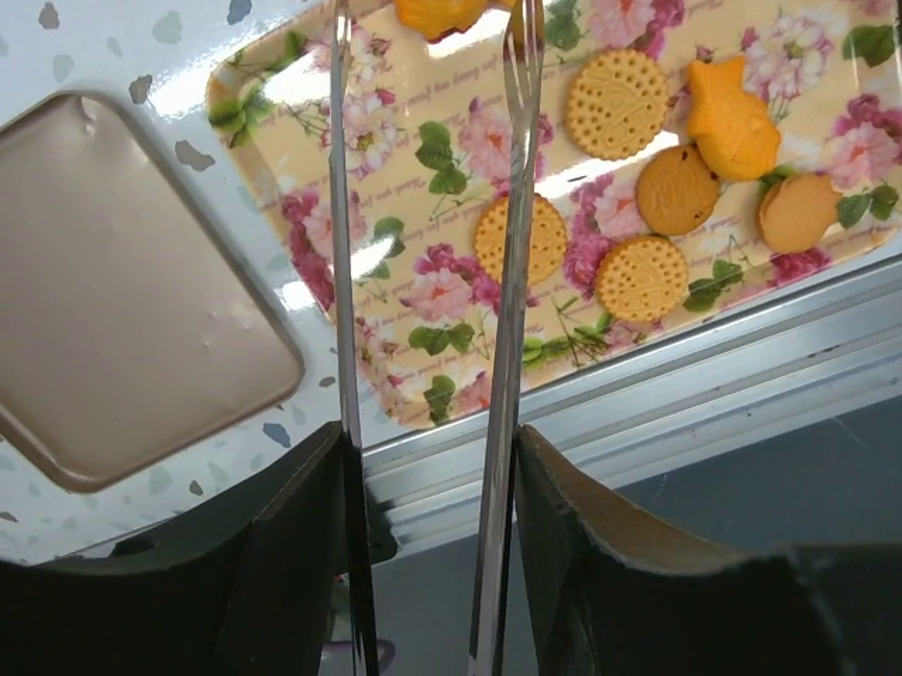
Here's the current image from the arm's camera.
**With the gripper at the image centre, which of its sides is less likely to bump the orange fish-shaped cookie located at (734, 133), left or right?
(A) right
(B) left**
B

**Trimming one side off the image so that the orange fish-shaped cookie located at (734, 133) is cut out, which side goes, the left or right?
(A) right
(B) left**
A

